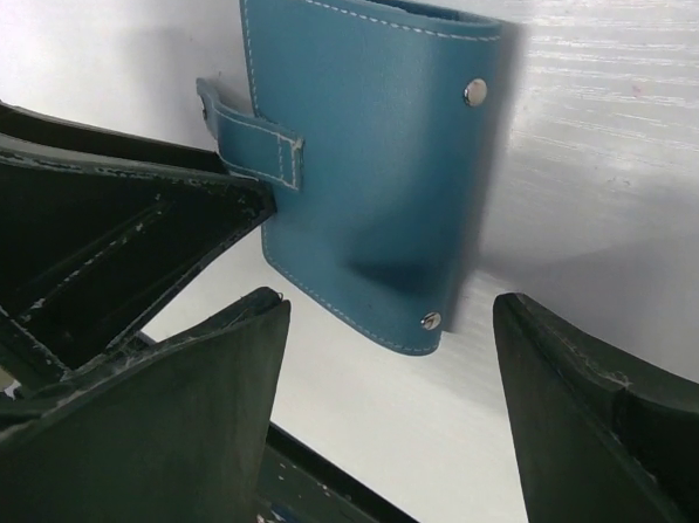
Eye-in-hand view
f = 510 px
To move the metal stud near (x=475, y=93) toward the middle of the image, do I slide it left or right?
(A) right
(B) left
(B) left

Would the centre of the photo get closer to the metal stud if the metal stud were nudged slightly leftward?
(A) no
(B) yes
(B) yes

